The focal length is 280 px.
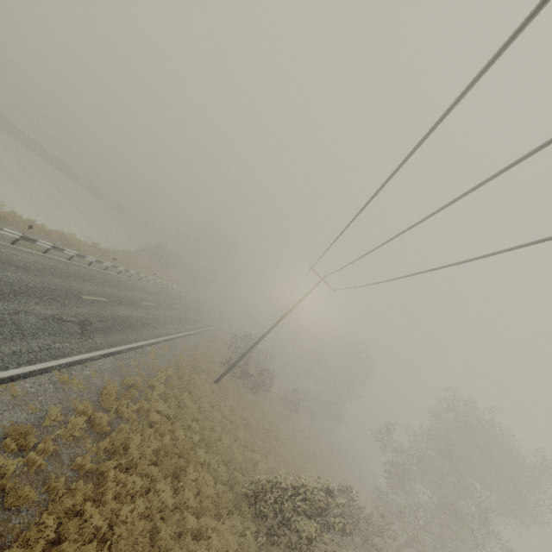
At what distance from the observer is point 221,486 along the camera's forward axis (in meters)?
11.4

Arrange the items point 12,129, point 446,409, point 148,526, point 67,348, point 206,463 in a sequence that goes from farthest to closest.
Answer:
point 12,129
point 446,409
point 206,463
point 67,348
point 148,526

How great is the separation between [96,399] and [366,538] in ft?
58.3

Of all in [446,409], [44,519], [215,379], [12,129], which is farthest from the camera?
[12,129]

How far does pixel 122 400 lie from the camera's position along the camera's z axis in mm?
10555

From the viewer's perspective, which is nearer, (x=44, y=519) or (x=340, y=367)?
(x=44, y=519)

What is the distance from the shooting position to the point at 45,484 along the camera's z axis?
6.61m

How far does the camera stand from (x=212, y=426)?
15664 millimetres

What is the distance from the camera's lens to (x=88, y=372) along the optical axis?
431 inches

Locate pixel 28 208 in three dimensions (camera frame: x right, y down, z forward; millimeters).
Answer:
(-19529, -5351, 21812)

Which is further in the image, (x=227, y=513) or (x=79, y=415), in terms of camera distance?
(x=227, y=513)

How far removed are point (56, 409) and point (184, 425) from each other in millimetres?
6460

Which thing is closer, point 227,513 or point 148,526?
point 148,526

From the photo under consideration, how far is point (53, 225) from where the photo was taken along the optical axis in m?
22.7

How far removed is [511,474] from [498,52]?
28875 mm

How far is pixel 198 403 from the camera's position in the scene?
16172mm

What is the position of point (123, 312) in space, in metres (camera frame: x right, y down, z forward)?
(-9.79, 2.36, 17.75)

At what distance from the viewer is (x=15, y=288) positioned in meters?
11.0
